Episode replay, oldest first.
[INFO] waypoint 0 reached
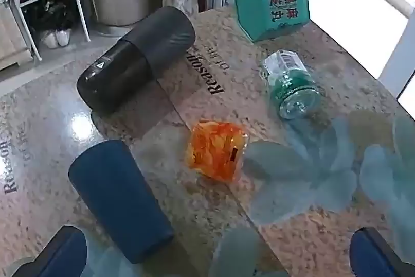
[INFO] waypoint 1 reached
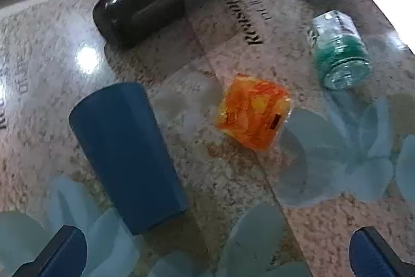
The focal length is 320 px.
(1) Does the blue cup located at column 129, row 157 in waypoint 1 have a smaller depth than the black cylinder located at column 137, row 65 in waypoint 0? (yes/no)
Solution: Yes.
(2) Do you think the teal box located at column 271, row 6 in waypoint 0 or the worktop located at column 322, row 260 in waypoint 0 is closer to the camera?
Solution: worktop
